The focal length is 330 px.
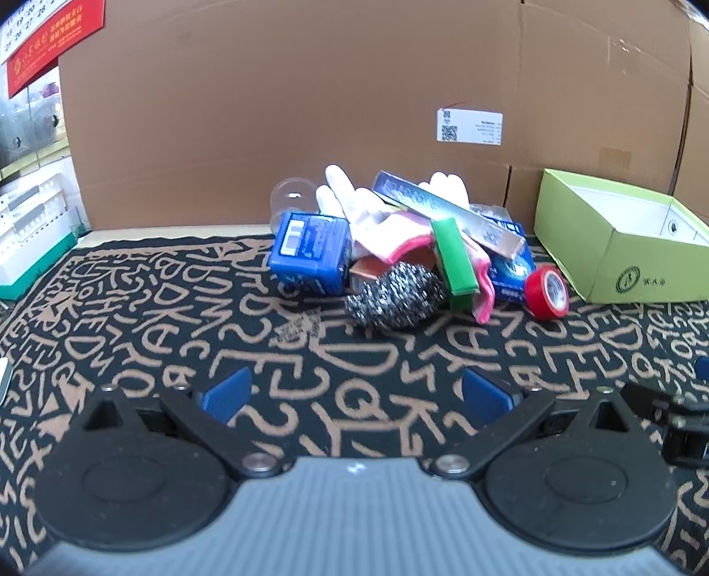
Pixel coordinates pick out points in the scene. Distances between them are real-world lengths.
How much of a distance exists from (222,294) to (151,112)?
285 millimetres

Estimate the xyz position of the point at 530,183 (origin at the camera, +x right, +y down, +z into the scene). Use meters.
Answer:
(0.225, -0.136, 0.369)

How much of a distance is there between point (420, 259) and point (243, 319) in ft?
0.516

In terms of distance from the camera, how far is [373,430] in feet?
0.601

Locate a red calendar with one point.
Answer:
(48, 40)

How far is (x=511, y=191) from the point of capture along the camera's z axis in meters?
0.378

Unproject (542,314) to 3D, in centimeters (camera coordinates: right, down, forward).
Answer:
(15.9, 2.3, 25.1)

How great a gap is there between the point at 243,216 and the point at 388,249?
0.243 m

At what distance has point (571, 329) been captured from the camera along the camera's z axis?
0.249 metres

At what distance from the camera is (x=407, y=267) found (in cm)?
24.7

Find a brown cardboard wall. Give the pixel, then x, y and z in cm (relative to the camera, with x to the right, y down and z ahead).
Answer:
[309,110], at (-5.3, -20.4, 33.7)

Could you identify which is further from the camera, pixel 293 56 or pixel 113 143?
pixel 113 143

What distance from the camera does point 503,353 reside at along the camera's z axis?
0.759 ft

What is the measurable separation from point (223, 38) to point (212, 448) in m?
0.412

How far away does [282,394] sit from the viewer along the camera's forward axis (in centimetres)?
20.5

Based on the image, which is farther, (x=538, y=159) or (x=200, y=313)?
(x=538, y=159)

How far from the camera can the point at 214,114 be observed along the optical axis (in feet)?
1.109

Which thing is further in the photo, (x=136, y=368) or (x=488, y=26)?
(x=488, y=26)

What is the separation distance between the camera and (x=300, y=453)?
16.9 cm
